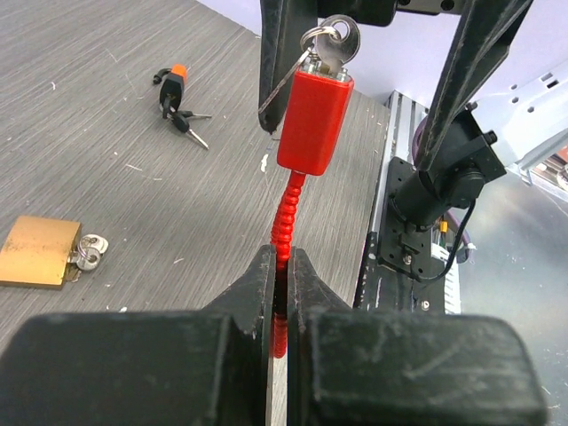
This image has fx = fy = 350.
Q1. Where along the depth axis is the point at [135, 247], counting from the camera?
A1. ~310 mm

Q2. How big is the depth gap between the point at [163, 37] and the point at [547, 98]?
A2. ~185 mm

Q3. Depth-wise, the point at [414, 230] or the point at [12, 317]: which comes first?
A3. The point at [12, 317]

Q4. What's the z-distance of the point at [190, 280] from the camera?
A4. ~312 mm

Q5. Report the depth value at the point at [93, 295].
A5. ~276 mm

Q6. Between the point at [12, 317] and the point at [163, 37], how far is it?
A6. ~417 mm

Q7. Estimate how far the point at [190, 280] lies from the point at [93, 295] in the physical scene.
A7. ~77 mm

